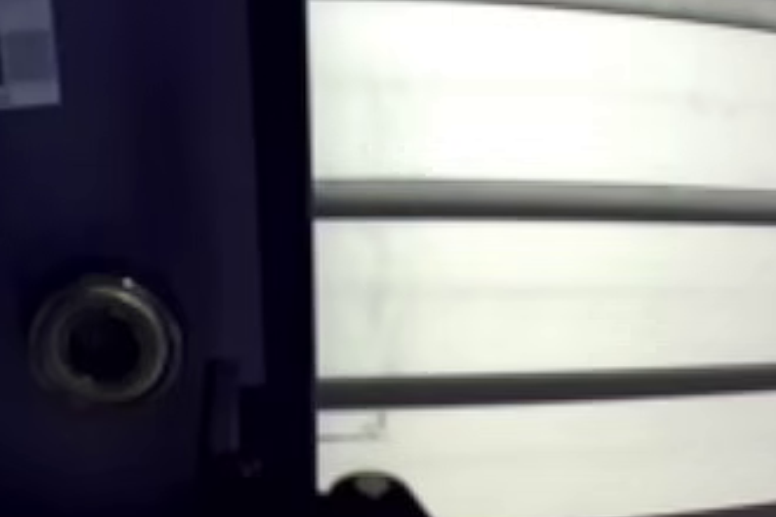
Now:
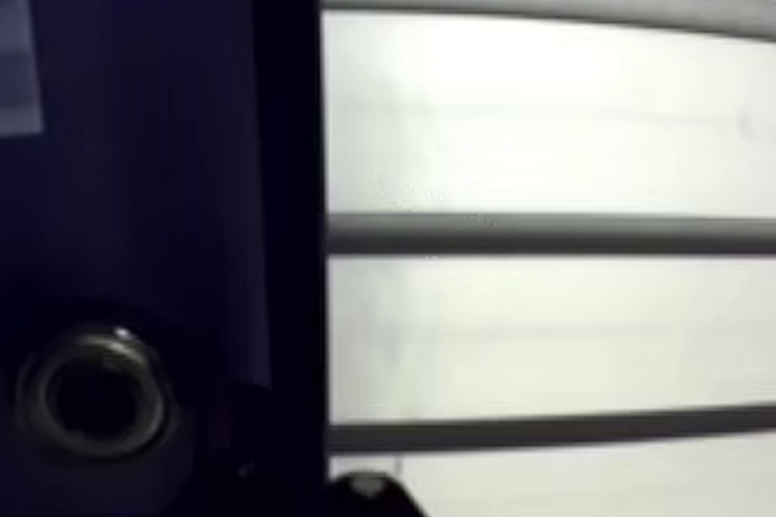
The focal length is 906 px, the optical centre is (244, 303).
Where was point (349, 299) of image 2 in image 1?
[334, 258]
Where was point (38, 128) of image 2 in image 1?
[56, 99]
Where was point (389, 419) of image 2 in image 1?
[371, 373]
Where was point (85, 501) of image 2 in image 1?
[93, 450]
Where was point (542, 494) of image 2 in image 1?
[520, 450]
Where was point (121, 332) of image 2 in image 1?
[127, 282]
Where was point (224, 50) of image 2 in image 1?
[223, 30]
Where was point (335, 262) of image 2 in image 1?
[321, 224]
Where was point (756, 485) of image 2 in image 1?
[726, 447]
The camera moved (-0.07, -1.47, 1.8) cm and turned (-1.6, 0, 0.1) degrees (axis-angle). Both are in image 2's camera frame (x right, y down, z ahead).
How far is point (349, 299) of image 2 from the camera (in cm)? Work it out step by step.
Match in image 1: (334, 258)
Lens distortion: small
Without the rotation = (334, 258) rotated by (1.6, 0, -0.1) degrees = (334, 232)
Shift in y = 232 - 299 = -67 px
Pixels from centre = 232 - 303 = -71 px
Depth = (focal length × move down - pixels from centre × move ahead) / shift = (906 × (-1.47) - (-71) × 1.8) / (-67) = (-1331.82 - (-127.8)) / (-67) = -1204.02 / (-67) = 18.0 cm
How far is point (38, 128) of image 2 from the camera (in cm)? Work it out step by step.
Match in image 1: (56, 99)
Lens distortion: too large to triangulate
Estimated depth ≈ 16.3 cm
